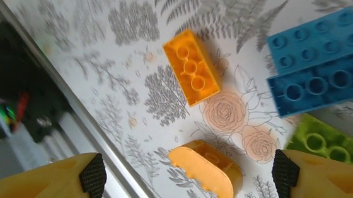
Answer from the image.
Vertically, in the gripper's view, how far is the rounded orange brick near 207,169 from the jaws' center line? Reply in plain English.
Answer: 3 inches down in the tool frame.
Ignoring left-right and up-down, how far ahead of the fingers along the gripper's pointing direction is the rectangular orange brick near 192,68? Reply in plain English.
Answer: About 5 inches.
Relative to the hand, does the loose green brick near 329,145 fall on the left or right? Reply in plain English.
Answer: Right!
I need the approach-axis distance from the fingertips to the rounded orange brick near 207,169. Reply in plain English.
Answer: 3 inches ahead.
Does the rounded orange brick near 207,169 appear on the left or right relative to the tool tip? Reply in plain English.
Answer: Right.
